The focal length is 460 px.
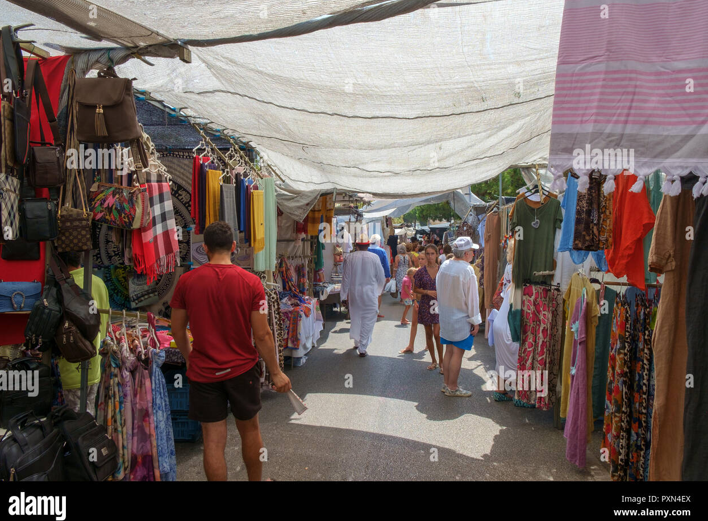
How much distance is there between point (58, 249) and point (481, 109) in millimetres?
3636

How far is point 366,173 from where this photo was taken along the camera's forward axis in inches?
273

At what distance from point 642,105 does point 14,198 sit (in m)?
3.23

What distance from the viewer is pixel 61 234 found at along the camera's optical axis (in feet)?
9.52

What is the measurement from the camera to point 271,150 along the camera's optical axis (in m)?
6.48

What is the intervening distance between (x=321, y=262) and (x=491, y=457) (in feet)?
24.0

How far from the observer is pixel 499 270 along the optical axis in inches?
320

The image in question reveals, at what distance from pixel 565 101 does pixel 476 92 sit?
2.50m

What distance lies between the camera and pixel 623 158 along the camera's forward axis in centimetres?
166

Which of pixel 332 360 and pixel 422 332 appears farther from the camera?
pixel 422 332

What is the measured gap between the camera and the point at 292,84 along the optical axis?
13.3 feet

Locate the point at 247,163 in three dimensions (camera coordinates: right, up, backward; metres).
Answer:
(-1.47, 1.33, -6.32)

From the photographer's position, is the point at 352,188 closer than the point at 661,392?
No

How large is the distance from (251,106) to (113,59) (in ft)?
5.56

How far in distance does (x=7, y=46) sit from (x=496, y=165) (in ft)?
16.2

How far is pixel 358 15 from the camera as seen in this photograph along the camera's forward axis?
2.55m

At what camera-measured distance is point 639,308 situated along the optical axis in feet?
11.1

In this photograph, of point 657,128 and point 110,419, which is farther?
point 110,419

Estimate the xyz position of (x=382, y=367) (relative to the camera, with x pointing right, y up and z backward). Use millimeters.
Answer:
(477, -1828, -7834)

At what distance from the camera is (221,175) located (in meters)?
5.10

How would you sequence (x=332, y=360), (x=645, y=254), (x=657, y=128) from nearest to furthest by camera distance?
(x=657, y=128) < (x=645, y=254) < (x=332, y=360)

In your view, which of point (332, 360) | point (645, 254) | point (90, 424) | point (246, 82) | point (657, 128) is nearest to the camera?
point (657, 128)

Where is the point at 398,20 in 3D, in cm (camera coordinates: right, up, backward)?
(29, 161, -309)
